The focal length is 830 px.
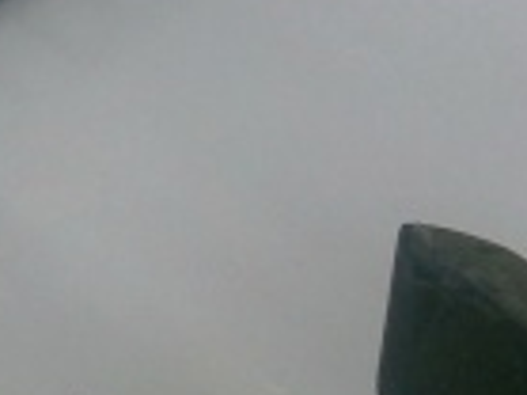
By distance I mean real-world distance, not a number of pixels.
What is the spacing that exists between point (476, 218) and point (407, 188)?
0.061 ft

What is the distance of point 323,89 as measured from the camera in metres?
0.26

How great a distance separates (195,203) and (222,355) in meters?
0.05

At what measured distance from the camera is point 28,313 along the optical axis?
0.646 ft

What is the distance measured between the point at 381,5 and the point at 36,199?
130 millimetres

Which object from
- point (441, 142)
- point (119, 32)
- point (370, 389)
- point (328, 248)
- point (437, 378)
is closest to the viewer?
point (437, 378)

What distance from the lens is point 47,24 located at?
26.8cm

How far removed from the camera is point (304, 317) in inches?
8.05

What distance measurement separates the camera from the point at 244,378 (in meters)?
0.19

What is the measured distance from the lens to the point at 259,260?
214 millimetres

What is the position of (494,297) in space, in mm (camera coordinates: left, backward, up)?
(-22, -88, -10)

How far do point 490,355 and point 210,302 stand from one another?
0.404ft

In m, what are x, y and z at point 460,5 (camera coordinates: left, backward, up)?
(-0.059, -0.286, 0.059)

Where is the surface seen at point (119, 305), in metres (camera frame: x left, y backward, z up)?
(0.036, -0.201, -0.027)

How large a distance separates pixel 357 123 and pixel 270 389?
0.09 meters

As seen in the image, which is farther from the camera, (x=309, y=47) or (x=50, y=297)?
(x=309, y=47)

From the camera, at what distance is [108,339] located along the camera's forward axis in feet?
0.64

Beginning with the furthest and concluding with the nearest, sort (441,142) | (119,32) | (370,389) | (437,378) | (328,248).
(119,32) > (441,142) > (328,248) > (370,389) > (437,378)

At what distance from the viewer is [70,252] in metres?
0.21

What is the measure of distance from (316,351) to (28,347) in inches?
2.69

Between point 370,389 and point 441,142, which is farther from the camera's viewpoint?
point 441,142

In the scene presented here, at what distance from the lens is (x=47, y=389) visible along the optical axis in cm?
18.4

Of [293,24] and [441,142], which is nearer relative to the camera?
[441,142]
